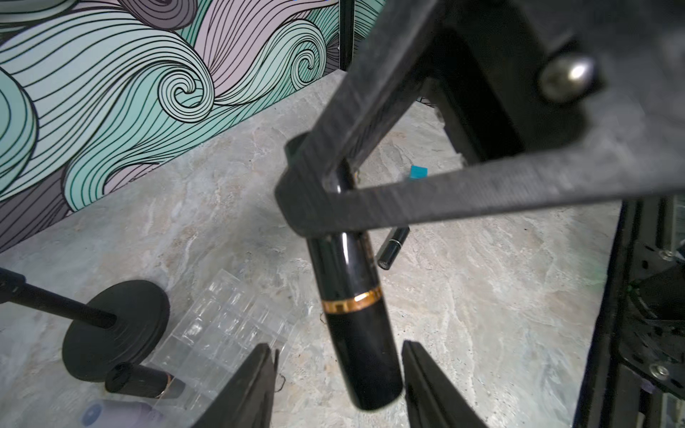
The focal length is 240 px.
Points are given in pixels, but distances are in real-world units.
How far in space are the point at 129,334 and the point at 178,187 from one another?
0.249 m

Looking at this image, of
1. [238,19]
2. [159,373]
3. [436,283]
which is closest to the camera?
[159,373]

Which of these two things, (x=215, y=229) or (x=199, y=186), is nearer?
(x=215, y=229)

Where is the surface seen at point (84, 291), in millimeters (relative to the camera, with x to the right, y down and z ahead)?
(-356, 97, 336)

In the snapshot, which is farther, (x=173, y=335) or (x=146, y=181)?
(x=146, y=181)

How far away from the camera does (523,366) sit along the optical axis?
0.282 meters

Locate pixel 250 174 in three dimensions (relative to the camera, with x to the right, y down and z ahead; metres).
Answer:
(-0.170, -0.080, 0.468)

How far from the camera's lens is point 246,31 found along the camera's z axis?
1.728 feet

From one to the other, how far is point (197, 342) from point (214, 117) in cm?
46.0

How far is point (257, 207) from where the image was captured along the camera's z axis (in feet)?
1.383

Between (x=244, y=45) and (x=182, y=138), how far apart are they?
0.778ft

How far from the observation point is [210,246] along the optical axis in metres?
0.376

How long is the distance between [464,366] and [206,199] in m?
0.457

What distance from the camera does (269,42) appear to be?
0.577 meters

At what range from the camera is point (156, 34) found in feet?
1.373

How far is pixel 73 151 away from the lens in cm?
40.4

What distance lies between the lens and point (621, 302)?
0.317 meters
